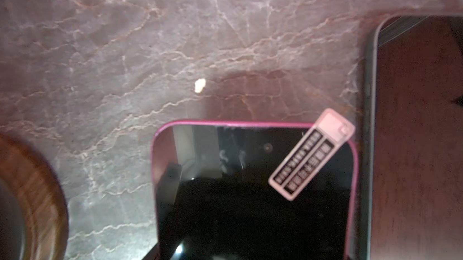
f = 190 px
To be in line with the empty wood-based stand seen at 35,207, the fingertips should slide 0.099 meters to the left.
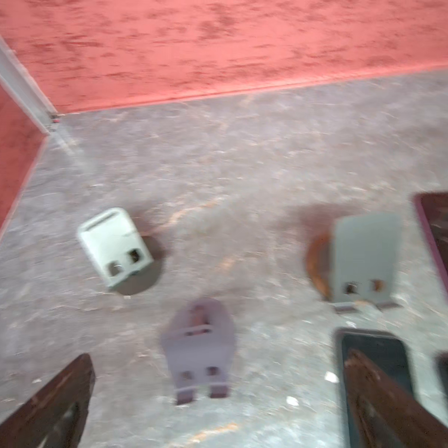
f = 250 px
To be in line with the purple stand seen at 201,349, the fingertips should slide 0.014 meters to the left.
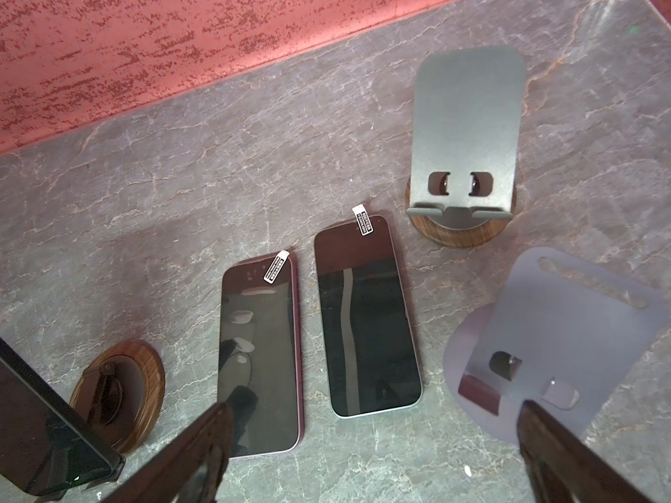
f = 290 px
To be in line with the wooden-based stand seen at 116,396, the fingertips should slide 0.215 meters to the left.
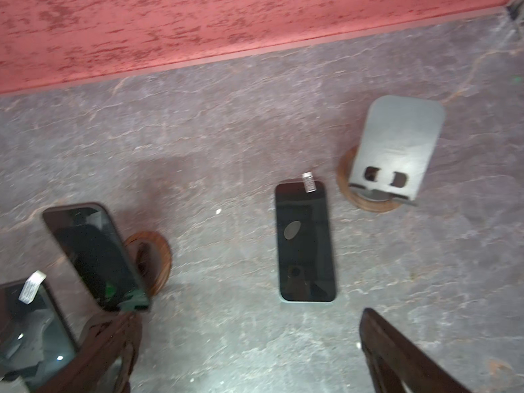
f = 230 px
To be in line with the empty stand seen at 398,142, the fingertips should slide 0.164 meters to the right.
